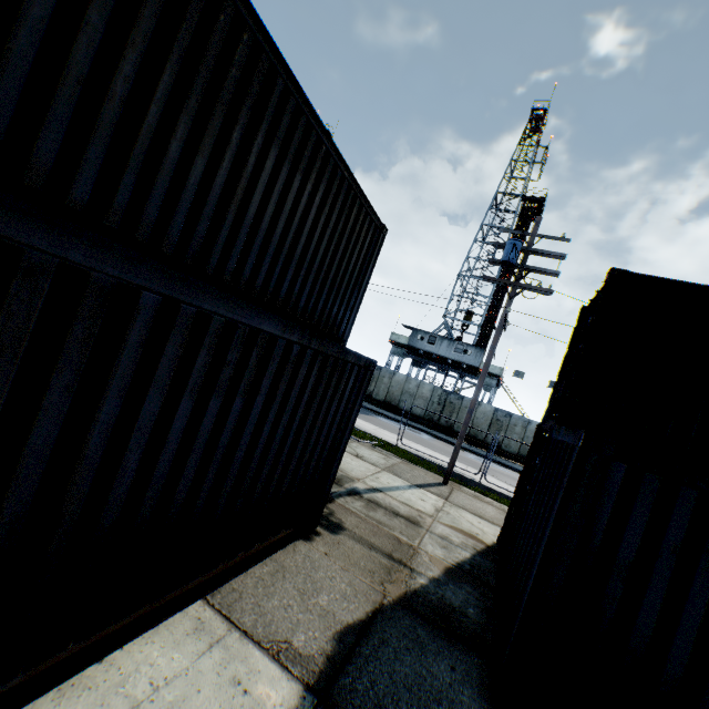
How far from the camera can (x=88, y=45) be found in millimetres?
2725

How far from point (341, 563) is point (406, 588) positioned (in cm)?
100

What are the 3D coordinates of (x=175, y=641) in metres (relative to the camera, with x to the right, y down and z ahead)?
(-1.57, 2.53, 3.12)

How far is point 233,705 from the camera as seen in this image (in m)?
2.78

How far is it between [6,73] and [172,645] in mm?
4545

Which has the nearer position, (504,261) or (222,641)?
(222,641)

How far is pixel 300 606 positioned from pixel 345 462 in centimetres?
641

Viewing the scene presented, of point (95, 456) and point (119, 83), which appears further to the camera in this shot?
point (119, 83)

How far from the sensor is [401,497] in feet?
30.0

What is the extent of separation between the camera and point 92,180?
301 cm

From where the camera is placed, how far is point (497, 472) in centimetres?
2030

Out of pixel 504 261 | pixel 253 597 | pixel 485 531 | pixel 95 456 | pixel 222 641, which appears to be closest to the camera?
pixel 95 456

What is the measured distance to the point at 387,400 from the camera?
3056 centimetres

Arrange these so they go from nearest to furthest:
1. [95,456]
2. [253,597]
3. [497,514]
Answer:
[95,456]
[253,597]
[497,514]

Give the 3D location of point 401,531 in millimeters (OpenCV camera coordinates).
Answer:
(946, 3549, 7121)

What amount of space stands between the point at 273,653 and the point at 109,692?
1336 mm

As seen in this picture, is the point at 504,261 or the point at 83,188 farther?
the point at 504,261

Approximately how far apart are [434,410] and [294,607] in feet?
85.3

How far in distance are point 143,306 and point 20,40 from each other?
2.07 metres

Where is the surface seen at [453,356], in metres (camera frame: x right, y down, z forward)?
(9.11, 0.15, 32.56)

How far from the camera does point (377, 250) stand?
26.5ft

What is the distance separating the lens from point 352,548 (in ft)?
18.9

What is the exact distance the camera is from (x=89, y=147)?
2924 mm
